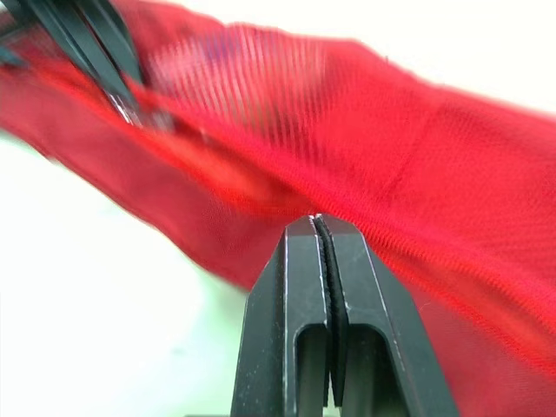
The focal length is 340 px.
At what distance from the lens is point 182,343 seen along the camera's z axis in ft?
0.37

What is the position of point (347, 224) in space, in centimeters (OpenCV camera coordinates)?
(1.6, 0.5, 8.0)

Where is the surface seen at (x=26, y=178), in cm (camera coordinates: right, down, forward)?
(-11.9, -1.2, 15.6)

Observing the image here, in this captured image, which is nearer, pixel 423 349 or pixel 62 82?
pixel 423 349

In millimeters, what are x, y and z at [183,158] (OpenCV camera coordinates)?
(-43, -20, 150)

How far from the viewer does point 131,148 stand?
156mm

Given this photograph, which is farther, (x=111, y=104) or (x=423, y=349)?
(x=111, y=104)

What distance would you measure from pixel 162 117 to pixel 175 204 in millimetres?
44

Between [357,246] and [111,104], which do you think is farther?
[111,104]

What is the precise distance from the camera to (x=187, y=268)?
12.9cm

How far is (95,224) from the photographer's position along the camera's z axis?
0.14 m

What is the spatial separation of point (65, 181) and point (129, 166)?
0.102 feet

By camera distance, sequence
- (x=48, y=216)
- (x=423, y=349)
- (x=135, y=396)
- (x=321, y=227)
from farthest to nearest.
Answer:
(x=48, y=216) > (x=135, y=396) > (x=321, y=227) > (x=423, y=349)

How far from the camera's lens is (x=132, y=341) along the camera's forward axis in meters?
0.11

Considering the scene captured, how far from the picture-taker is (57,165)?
161 millimetres

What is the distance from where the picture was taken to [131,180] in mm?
152

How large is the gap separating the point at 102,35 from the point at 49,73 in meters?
0.04

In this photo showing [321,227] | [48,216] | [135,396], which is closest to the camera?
[321,227]

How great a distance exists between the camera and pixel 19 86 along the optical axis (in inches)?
6.86

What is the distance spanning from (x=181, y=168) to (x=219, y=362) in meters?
0.08

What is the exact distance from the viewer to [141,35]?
0.569 ft

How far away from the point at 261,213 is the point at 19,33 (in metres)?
0.17
